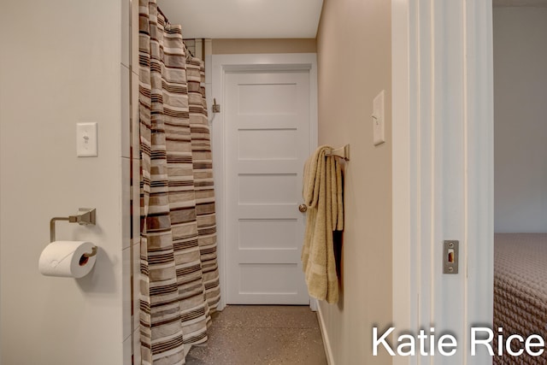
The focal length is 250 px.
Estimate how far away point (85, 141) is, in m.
0.899
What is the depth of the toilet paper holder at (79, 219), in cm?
87.2
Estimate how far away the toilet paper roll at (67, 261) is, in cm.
81.5
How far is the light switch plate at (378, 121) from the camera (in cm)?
67.5
